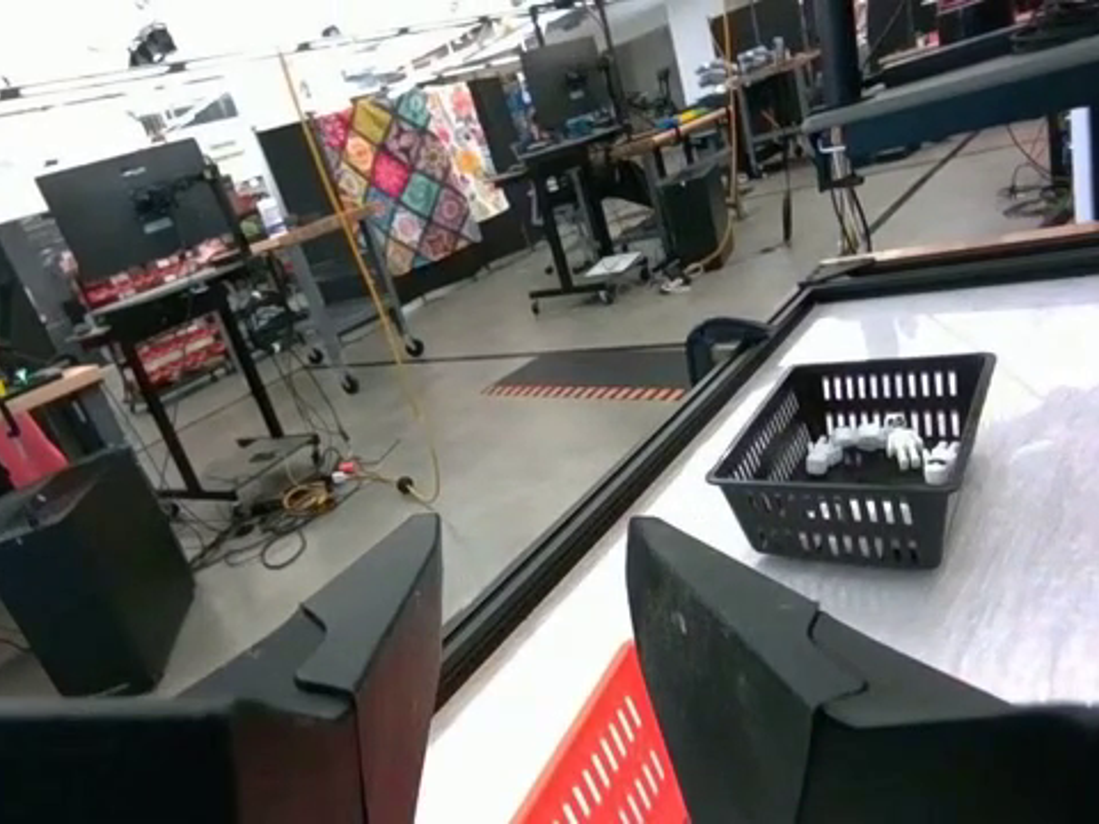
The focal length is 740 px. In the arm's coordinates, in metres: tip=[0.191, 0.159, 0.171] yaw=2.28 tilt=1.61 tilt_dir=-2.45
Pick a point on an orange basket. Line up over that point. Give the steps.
Orange basket: pixel (607, 781)
Where the gripper would land: below the picture
Gap right in the picture ≈ -0.008 m
Gap up in the picture ≈ 0.103 m
Picture right, in the arm's axes = (cos(yaw), sin(yaw)) = (cos(2.28), sin(2.28)) = (-0.651, 0.759)
Picture up, in the arm's axes = (-sin(yaw), cos(yaw)) = (-0.759, -0.651)
Move = gap right × picture right + gap up × picture up = -0.008 × (-0.651, 0.759) + 0.103 × (-0.759, -0.651) = (-0.073, -0.073) m
Target = tip + move = (0.191, 0.159) + (-0.073, -0.073) = (0.118, 0.086) m
Length of the move = √((-0.073)² + (-0.073)²) = 0.103 m
Lined up before the move (within 0.02 m)? 0.103 ≥ 0.02, so no
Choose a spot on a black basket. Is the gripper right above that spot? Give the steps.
Black basket: pixel (852, 516)
Where the gripper would land: below the picture
Gap right in the picture ≈ 0.132 m
Gap up in the picture ≈ 0.216 m
Picture right, in the arm's axes = (cos(yaw), sin(yaw)) = (cos(2.28), sin(2.28)) = (-0.651, 0.759)
Picture up, in the arm's axes = (-sin(yaw), cos(yaw)) = (-0.759, -0.651)
Move = gap right × picture right + gap up × picture up = 0.132 × (-0.651, 0.759) + 0.216 × (-0.759, -0.651) = (-0.250, -0.040) m
Target = tip + move = (0.191, 0.159) + (-0.250, -0.040) = (-0.059, 0.119) m
Length of the move = √((-0.250)² + (-0.040)²) = 0.253 m
Lined up (within 0.02 m)? 0.253 ≥ 0.02, so no
